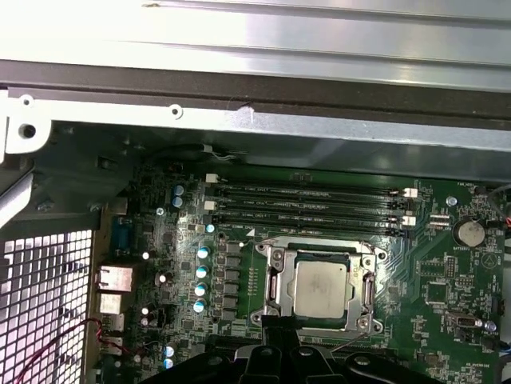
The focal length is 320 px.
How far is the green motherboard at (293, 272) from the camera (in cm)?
24.6
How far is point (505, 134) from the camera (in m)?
0.100
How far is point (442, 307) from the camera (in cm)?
24.4
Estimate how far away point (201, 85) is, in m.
0.102
